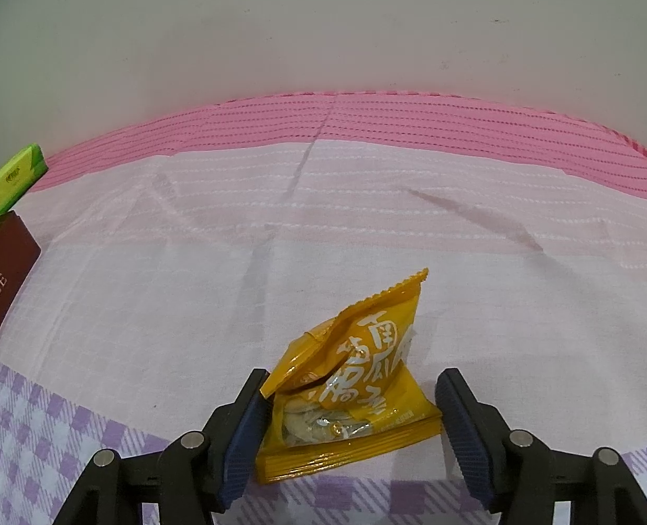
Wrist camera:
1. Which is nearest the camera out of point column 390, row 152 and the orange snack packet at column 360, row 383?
That's the orange snack packet at column 360, row 383.
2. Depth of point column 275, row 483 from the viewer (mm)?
Looks like 92 mm.
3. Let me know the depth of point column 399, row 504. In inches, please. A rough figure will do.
It's about 3 in away.
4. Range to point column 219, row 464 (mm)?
Close to 65 mm.
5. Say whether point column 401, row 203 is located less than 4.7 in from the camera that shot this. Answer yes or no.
No.
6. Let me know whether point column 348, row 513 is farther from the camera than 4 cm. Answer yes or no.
Yes.
